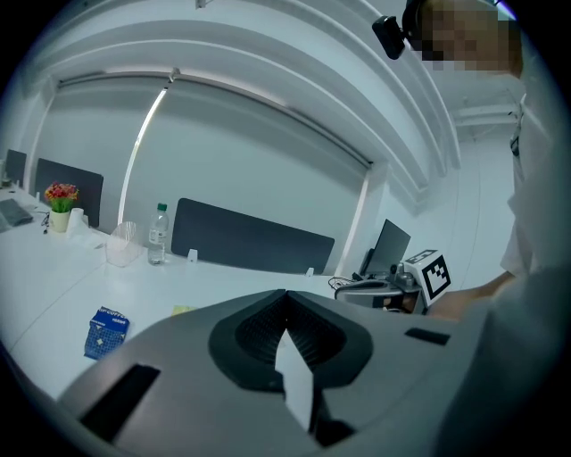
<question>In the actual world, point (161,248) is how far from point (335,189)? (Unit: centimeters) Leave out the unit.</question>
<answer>114.1</answer>
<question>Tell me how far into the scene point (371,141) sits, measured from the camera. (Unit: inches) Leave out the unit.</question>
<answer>34.2</answer>
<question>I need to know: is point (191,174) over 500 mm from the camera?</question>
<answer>Yep.</answer>
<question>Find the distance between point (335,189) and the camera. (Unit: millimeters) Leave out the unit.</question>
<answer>1049</answer>
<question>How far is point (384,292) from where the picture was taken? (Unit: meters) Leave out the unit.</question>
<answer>0.169</answer>
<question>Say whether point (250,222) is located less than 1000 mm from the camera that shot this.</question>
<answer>Yep.</answer>
